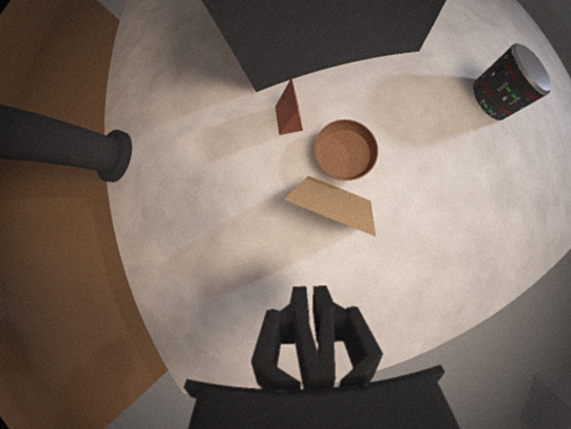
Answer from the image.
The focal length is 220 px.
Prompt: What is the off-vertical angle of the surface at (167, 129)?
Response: around 90°

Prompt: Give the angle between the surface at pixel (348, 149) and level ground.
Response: around 0°

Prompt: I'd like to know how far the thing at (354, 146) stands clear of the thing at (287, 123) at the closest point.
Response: around 2.2 cm

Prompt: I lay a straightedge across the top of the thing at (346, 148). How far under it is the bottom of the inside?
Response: around 1.7 cm

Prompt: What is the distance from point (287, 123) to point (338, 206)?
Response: around 10.7 cm

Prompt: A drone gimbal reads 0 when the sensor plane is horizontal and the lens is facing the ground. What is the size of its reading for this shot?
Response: around 10°

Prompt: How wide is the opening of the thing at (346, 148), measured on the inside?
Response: around 6.7 cm

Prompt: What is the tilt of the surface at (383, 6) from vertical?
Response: around 0°

